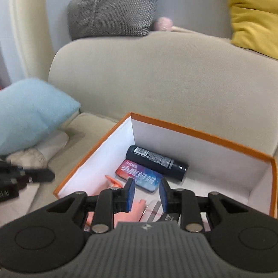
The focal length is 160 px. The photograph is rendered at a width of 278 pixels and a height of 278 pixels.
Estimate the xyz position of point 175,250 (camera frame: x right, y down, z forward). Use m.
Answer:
(0.012, 0.038, 0.043)

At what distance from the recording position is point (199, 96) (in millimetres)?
390

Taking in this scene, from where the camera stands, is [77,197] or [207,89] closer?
[77,197]

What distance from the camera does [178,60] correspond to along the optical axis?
378 millimetres

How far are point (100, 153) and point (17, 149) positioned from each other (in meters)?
0.256

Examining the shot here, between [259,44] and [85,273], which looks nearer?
[85,273]

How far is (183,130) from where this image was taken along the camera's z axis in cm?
26.2

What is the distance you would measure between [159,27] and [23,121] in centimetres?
46.6

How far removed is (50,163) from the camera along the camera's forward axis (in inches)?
15.96

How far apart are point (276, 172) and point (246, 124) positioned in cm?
18.3

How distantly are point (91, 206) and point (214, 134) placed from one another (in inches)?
15.58

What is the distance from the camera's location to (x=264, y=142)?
29.5 cm

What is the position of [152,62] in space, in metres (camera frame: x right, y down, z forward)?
(0.034, -0.218, 0.416)

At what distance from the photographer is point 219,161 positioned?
10.05 inches

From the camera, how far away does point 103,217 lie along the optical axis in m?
0.065

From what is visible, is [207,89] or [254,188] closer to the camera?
[254,188]

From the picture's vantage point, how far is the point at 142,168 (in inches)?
12.76
